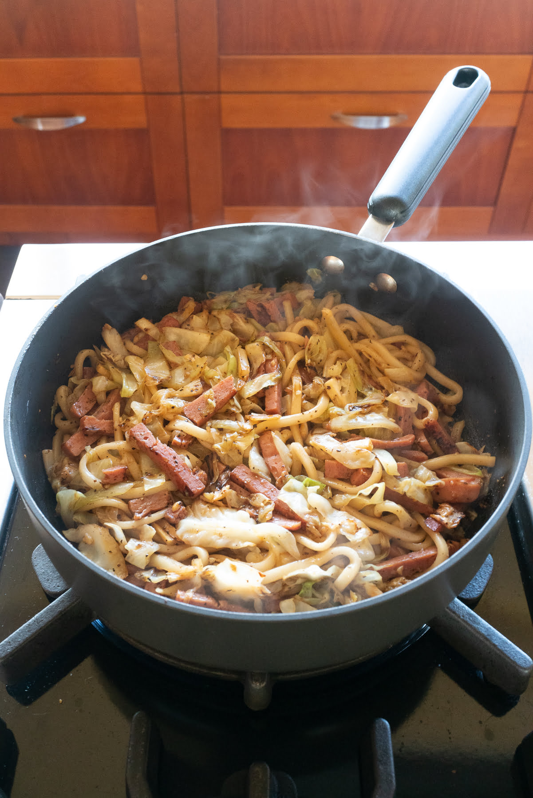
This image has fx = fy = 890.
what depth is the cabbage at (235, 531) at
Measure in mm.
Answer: 491 millimeters
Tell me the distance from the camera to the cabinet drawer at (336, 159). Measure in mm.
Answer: 984 millimeters
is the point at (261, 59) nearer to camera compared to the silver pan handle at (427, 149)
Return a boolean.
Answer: False
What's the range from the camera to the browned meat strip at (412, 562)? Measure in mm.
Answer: 486 millimeters
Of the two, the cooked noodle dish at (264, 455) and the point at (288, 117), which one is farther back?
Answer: The point at (288, 117)
